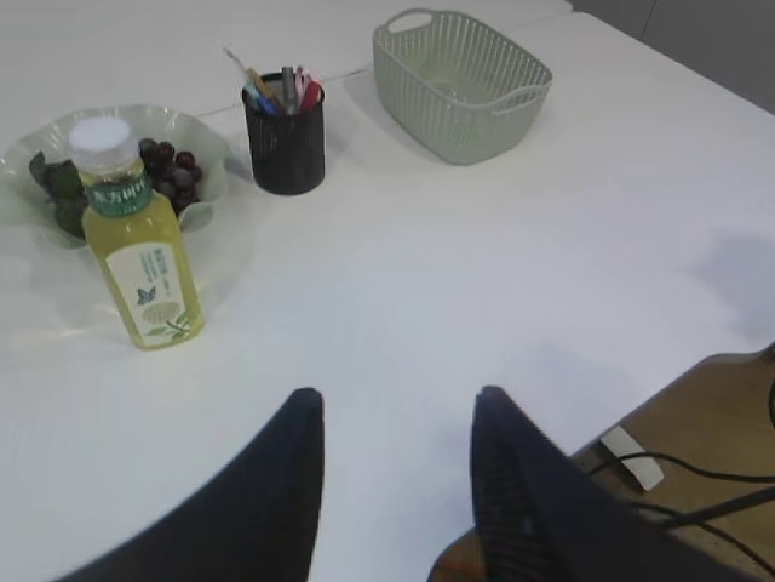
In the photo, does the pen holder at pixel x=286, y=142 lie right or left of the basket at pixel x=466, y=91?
Left.
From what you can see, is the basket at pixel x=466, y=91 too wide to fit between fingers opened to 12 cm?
Yes.
